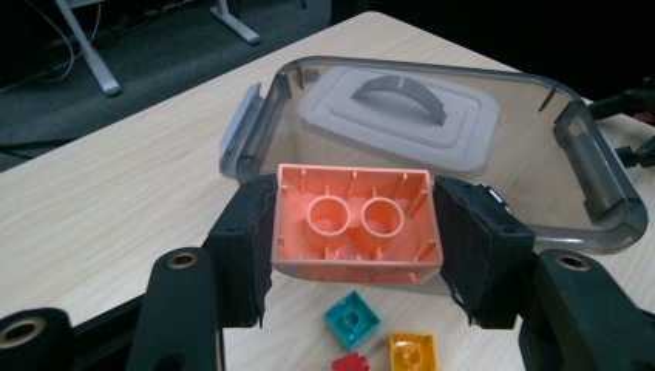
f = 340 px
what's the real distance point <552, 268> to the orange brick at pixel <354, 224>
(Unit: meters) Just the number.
0.050

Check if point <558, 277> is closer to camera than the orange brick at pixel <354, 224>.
yes

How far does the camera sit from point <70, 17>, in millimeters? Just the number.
1527

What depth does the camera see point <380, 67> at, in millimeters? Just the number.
285

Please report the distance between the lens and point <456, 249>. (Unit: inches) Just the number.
3.4

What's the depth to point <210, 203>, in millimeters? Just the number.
351

